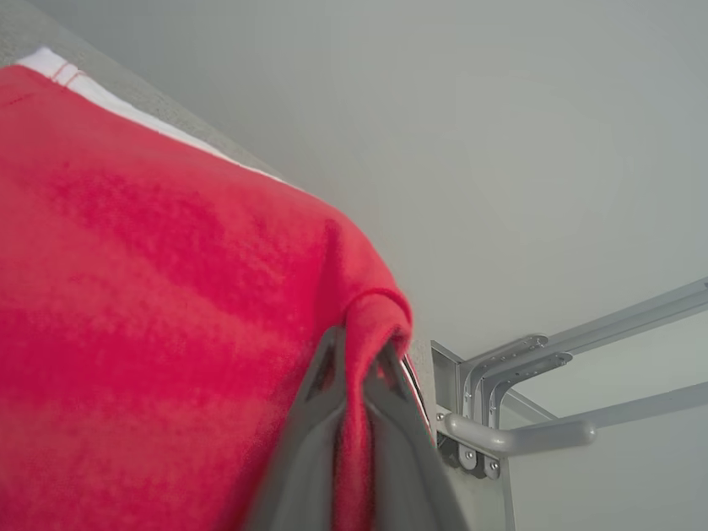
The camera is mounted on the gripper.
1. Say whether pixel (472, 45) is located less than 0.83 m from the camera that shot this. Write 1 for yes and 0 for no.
1
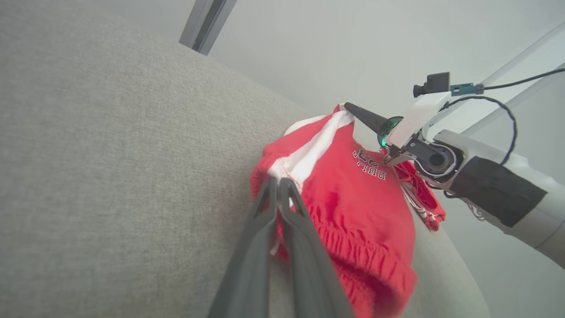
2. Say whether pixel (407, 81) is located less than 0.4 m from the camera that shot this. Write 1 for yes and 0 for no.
0
